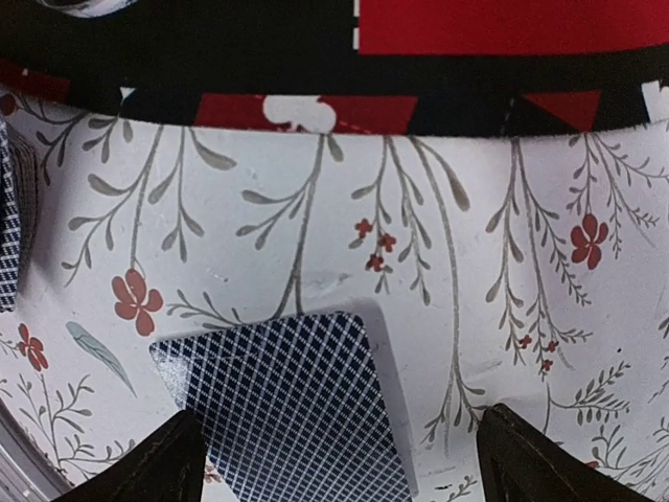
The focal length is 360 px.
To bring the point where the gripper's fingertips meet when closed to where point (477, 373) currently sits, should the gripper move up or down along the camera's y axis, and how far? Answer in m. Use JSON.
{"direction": "up", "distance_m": 0.018}

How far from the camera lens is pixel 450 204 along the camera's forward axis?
3.00 inches

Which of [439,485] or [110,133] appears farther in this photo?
[439,485]

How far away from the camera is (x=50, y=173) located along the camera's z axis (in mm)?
77

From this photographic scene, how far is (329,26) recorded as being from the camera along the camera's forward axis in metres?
0.065

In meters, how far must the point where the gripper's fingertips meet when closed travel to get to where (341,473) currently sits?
0.019

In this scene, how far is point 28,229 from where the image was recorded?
7.7 centimetres

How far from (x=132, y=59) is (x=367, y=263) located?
0.075m

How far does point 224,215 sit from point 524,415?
10.4cm

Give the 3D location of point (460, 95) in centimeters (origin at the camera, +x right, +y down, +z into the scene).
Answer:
(2.6, -3.2, 6.8)

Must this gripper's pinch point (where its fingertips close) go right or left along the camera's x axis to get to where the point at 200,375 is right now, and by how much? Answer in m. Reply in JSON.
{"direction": "left", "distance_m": 0.039}

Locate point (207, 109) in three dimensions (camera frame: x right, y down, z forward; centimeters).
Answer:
(-2.8, -3.0, 7.0)

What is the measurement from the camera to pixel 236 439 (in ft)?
0.314

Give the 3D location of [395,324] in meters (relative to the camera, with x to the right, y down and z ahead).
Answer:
(0.014, 0.018, 0.085)

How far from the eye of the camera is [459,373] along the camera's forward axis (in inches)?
3.48

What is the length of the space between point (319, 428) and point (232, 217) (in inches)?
2.47

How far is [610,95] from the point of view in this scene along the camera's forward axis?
65 mm

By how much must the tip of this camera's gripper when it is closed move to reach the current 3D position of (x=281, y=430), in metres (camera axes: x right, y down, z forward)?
(-0.017, 0.000, 0.000)

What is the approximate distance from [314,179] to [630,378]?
0.407 feet

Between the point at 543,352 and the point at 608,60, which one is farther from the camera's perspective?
the point at 543,352

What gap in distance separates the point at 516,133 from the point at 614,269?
5.0 centimetres

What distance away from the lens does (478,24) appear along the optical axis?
63 millimetres

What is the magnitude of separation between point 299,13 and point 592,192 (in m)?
0.081

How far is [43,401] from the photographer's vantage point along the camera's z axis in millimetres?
102
